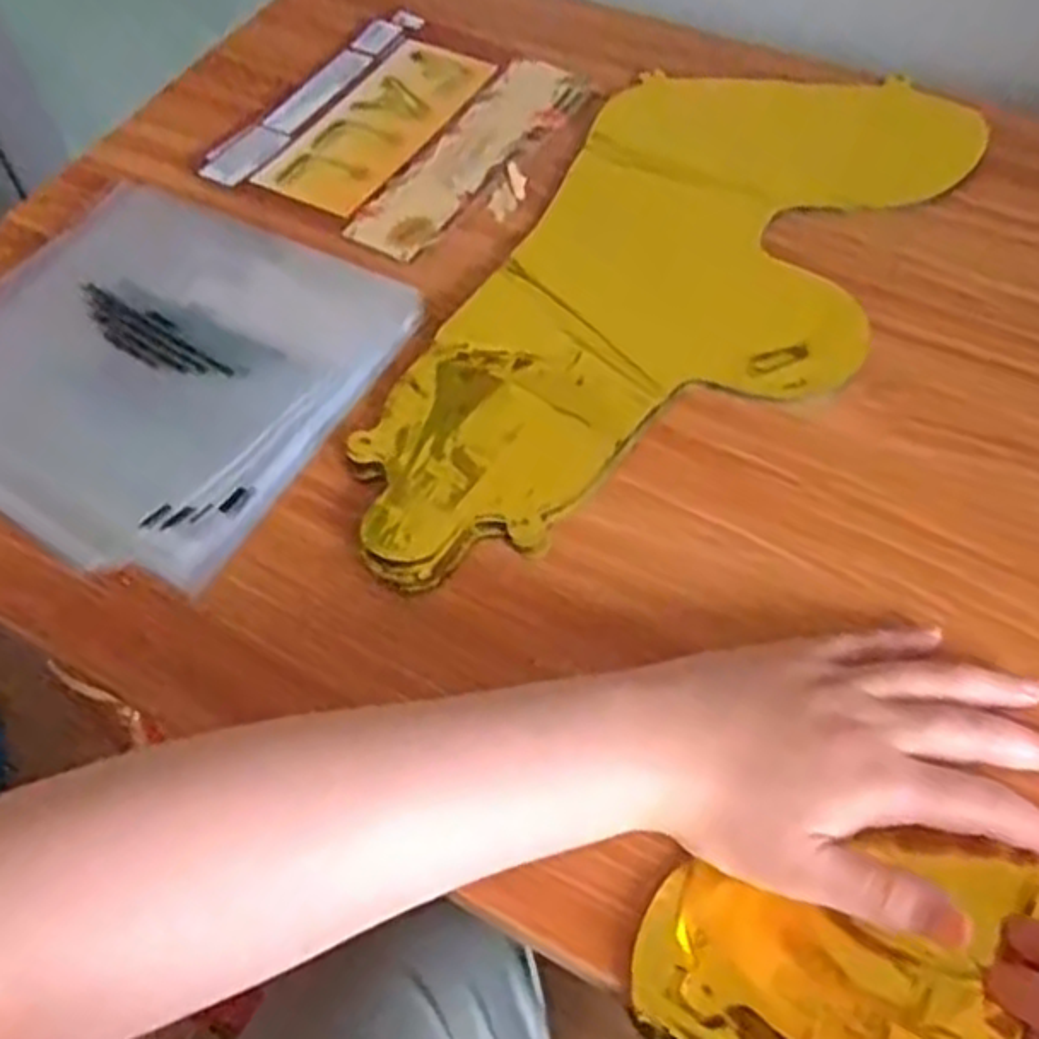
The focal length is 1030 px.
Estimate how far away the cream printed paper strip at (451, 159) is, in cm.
61.8
